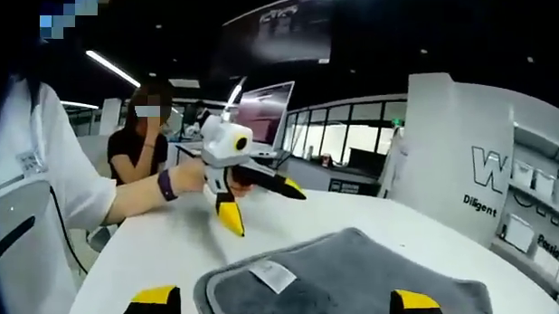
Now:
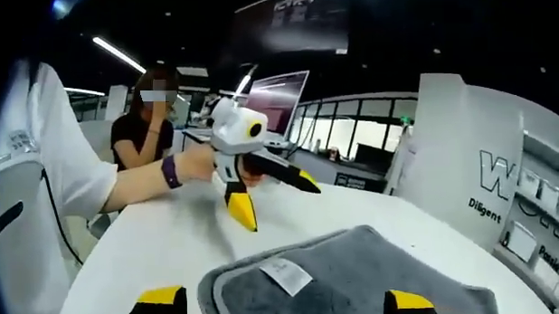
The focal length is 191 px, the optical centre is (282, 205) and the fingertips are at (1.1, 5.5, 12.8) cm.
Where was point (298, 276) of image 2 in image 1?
[283, 275]
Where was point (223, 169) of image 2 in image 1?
[213, 181]
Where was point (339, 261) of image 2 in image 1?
[325, 262]
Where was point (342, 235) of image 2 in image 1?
[329, 239]
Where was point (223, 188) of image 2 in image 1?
[214, 199]
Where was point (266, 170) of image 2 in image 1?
[254, 180]
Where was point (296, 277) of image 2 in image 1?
[281, 276]
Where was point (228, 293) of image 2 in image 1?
[220, 292]
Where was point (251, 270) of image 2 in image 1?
[241, 272]
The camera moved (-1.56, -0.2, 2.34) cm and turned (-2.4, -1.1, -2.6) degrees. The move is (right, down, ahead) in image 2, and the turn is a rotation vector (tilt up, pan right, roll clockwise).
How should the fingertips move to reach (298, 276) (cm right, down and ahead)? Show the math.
Match in image 1: (283, 275)
Lens distortion: too large to triangulate
Estimated depth ≈ 19.1 cm
Right of the camera ≈ 1.8 cm
Down from the camera ≈ 7.5 cm
From the fingertips = (right, down, depth) − fingertips = (1.8, 7.5, 19.1) − (1.1, 5.5, 12.8) = (0.7, 2.0, 6.3) cm
Would the fingertips close on that exact spot? no
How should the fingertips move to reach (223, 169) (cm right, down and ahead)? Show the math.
Match in image 1: (213, 181)
Lens distortion: small
Corrected for the turn = (213, 181) rotated by (2.4, 1.1, 2.6) degrees = (218, 170)
Disparity in x = 218 − 223 = -5 px, too small to triangulate
Estimated depth ≈ 24.6 cm
Right of the camera ≈ -7.9 cm
Down from the camera ≈ -4.8 cm
From the fingertips = (right, down, depth) − fingertips = (-7.9, -4.8, 24.6) − (1.1, 5.5, 12.8) = (-9.0, -10.3, 11.8) cm
Would the fingertips close on that exact spot? no
